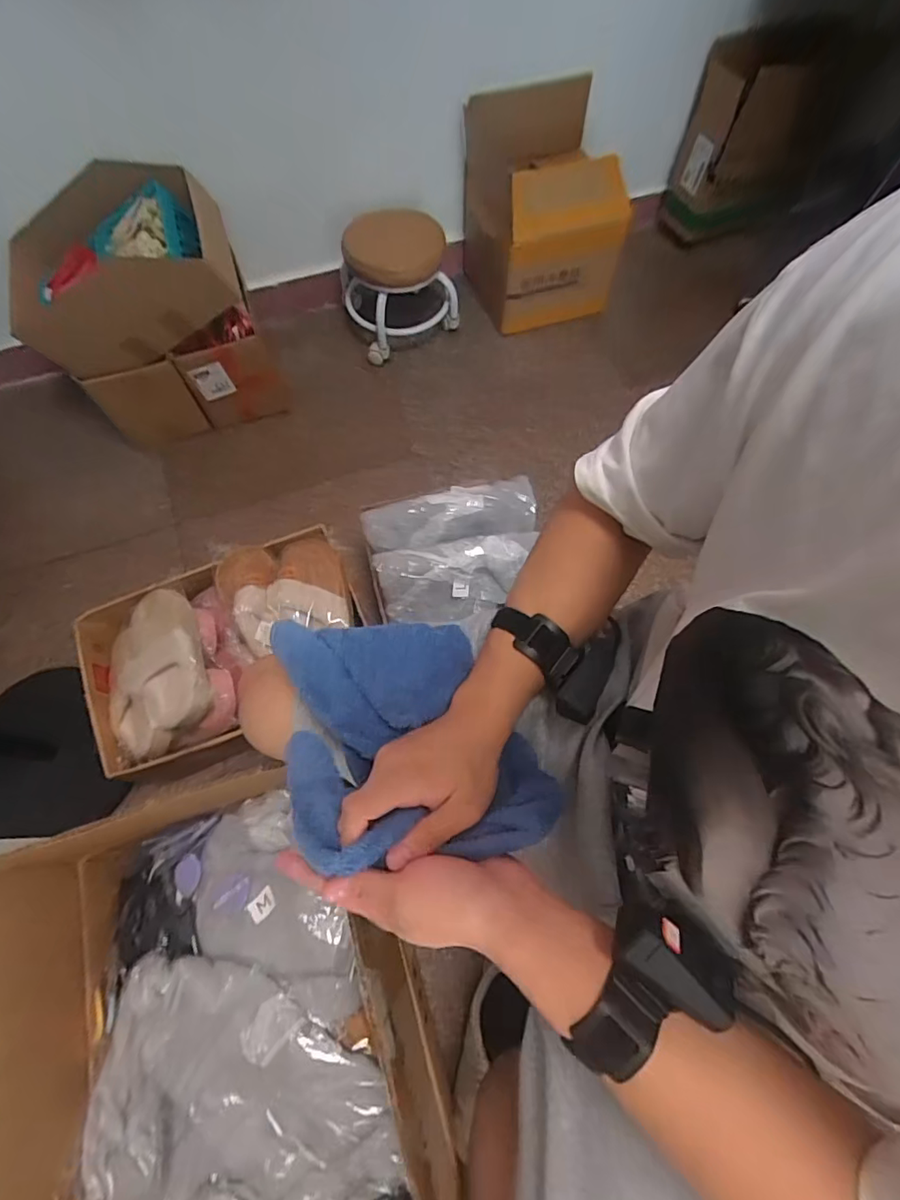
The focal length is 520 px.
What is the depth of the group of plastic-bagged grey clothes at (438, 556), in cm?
102.8
